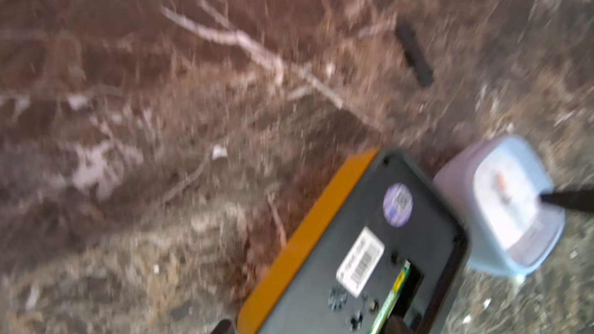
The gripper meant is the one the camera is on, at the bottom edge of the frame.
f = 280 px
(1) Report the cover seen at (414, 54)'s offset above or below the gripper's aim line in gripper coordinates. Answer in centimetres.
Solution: up by 6.3 centimetres
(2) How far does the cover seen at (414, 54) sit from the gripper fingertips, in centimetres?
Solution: 23.1 centimetres
